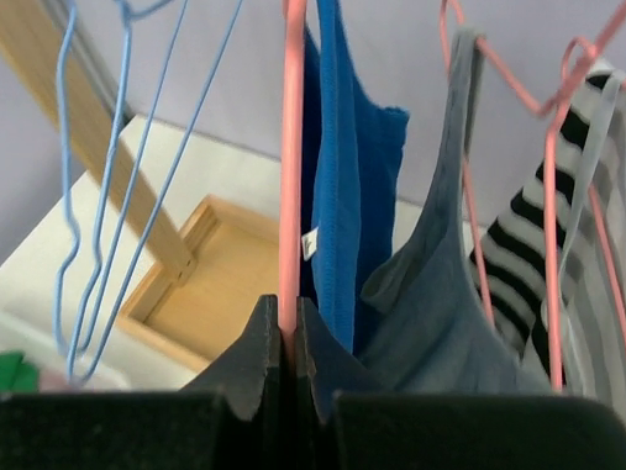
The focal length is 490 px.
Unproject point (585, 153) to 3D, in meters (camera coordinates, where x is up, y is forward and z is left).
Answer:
(0.052, 0.315, -0.175)

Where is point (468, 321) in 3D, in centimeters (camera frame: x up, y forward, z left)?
(-5.2, 29.3, -9.3)

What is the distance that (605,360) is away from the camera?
0.981 ft

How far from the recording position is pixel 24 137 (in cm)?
77.7

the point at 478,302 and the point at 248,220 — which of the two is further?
the point at 248,220

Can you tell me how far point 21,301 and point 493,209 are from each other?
0.724m

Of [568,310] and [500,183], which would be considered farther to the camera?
[500,183]

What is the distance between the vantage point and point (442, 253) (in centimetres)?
34.4

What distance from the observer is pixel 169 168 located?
852 millimetres

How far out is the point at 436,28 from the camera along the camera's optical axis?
51.0 cm

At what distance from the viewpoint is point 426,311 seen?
1.208 feet

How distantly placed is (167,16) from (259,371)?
27.77 inches

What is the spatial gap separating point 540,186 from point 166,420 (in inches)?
14.84

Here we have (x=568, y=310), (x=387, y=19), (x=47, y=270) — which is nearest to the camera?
(x=568, y=310)

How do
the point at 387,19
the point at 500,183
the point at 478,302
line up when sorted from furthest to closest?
1. the point at 500,183
2. the point at 387,19
3. the point at 478,302

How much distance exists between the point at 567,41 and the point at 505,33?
0.183 ft

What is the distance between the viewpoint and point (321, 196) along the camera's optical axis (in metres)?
0.161

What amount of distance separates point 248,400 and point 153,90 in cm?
86.6

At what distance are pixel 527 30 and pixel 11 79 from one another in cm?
71.8

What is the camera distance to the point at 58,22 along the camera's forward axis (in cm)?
75.2

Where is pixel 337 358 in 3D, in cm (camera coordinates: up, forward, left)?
(-2.4, 9.3, -0.5)

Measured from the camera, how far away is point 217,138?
2.886 feet

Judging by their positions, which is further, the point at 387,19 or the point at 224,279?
the point at 224,279
